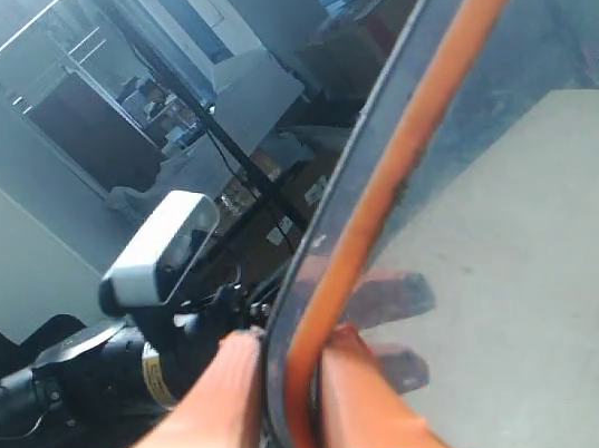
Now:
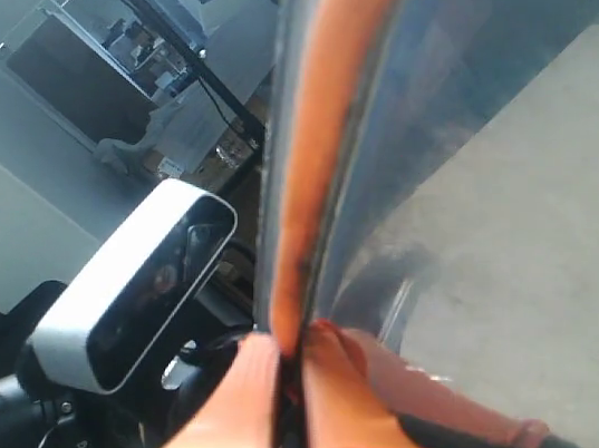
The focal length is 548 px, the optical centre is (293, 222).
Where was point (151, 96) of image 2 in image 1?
[162, 148]
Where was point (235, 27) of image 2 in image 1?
[243, 86]
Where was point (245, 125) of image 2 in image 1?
[249, 175]
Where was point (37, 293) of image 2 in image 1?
[49, 325]
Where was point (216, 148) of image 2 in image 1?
[222, 196]
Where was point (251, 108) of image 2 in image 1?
[255, 160]
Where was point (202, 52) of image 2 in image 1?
[211, 109]
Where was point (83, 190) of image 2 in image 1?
[94, 232]
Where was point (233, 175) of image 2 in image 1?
[236, 222]
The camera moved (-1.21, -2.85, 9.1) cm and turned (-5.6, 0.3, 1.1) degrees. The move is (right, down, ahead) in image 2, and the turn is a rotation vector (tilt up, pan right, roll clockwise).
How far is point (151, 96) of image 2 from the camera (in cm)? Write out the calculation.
Match in image 1: (162, 148)
Lens distortion: small
Without the rotation = (162, 148) rotated by (5.6, -0.3, -1.1) degrees = (155, 95)
Parallax in x = 155 - 151 = 4 px, too small to triangulate
Depth by eye ≈ 259.2 cm
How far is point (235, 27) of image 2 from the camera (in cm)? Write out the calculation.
Match in image 1: (243, 86)
Lens distortion: small
Without the rotation = (243, 86) rotated by (5.6, -0.3, -1.1) degrees = (235, 29)
Parallax in y = 29 - 27 = 2 px, too small to triangulate
Depth by eye ≈ 185.9 cm
